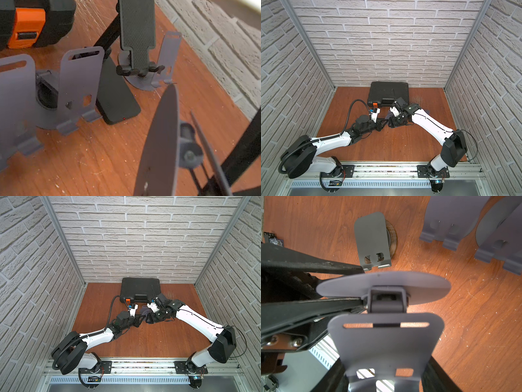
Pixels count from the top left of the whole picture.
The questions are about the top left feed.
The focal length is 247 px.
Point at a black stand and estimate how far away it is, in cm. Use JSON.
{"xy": [130, 32], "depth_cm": 29.8}
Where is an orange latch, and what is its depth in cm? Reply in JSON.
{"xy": [28, 27], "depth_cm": 28.3}
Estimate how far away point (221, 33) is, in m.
0.63
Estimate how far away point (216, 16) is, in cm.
63.1
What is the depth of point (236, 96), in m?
0.64
